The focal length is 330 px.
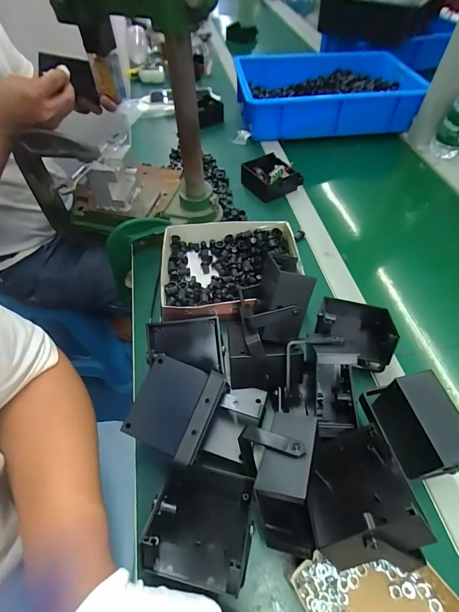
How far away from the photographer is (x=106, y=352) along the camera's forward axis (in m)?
1.031

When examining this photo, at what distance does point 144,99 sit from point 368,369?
86.3cm

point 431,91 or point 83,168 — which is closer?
point 83,168

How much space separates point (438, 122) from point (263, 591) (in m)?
0.842

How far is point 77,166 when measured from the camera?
0.498 metres

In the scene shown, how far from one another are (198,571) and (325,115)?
0.802m

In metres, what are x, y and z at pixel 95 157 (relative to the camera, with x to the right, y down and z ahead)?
(-0.197, -0.218, 0.479)

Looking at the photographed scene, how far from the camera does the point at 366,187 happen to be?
863mm

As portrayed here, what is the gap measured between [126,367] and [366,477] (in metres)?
0.901

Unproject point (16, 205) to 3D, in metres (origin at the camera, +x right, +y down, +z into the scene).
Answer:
(-0.422, -0.200, 0.646)

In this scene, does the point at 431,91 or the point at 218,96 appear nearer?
the point at 431,91

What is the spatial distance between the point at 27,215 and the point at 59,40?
1.063ft

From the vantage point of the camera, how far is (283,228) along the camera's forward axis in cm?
52.5

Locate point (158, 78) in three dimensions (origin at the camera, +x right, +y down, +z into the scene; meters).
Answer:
(-0.213, -0.682, 0.976)

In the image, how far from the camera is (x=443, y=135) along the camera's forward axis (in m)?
0.679

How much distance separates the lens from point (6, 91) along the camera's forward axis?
1.505ft

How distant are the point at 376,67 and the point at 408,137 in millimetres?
235

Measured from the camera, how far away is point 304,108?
26.45 inches

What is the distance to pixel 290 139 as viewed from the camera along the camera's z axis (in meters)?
0.752

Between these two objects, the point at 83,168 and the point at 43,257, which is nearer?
the point at 83,168

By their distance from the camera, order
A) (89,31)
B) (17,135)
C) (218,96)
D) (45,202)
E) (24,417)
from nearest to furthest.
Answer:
(24,417)
(89,31)
(17,135)
(45,202)
(218,96)

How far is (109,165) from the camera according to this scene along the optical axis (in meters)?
0.489

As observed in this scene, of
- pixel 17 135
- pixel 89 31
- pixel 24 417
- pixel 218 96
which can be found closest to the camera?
pixel 24 417
